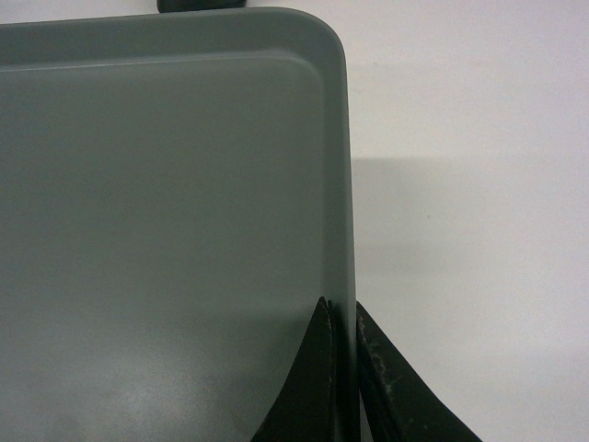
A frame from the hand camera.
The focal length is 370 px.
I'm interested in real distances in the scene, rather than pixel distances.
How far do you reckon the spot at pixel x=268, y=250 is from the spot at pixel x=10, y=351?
About 0.081m.

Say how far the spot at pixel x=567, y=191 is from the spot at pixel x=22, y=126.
Approximately 0.311m.

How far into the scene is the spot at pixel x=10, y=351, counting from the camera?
The camera is 0.107m from the spot at pixel x=10, y=351.

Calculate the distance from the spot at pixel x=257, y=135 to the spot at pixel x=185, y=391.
About 0.090m apart.

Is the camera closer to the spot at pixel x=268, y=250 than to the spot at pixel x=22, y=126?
Yes

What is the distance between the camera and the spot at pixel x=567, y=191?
It's about 0.249m away.

